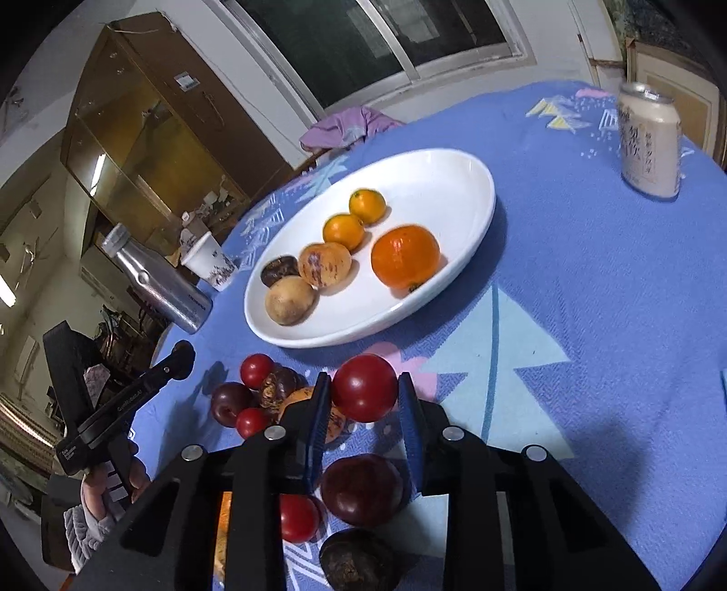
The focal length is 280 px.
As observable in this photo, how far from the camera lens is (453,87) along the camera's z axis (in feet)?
2.959

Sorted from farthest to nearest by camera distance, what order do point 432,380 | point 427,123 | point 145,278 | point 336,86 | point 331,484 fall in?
point 336,86, point 427,123, point 145,278, point 432,380, point 331,484

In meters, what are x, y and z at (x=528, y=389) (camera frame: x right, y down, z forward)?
(0.084, 0.041, 0.123)

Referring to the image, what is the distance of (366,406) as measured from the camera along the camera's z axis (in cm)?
11.4

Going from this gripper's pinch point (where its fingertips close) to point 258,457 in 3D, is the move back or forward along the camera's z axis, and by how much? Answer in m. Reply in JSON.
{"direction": "back", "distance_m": 0.067}

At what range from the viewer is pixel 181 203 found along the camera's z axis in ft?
5.056

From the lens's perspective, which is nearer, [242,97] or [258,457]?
[258,457]

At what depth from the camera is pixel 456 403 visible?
140mm

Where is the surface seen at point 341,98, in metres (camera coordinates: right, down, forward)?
(-0.129, -1.114, 1.167)

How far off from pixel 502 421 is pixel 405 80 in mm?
1470

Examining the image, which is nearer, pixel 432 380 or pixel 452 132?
pixel 432 380

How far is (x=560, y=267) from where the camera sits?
14.9 cm

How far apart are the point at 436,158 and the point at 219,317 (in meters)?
0.352

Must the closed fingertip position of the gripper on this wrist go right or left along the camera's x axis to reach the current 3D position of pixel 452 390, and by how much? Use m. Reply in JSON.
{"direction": "right", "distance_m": 0.047}

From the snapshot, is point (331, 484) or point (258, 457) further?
point (331, 484)

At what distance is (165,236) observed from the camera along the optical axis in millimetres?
1568

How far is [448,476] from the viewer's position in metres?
0.062

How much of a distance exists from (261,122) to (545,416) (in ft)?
5.302

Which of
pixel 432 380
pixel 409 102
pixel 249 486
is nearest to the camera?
pixel 249 486

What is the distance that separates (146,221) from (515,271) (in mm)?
2161

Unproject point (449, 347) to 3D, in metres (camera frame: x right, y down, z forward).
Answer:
(0.050, 0.022, 0.163)

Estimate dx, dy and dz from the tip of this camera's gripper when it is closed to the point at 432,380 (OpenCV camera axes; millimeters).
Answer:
(38, 4, 26)

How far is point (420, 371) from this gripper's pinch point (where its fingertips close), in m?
0.047

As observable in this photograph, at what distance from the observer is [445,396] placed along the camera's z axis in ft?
0.478

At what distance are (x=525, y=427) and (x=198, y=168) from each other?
1.839 metres

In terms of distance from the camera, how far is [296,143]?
127.3cm

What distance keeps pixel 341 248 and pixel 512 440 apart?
18.5 centimetres
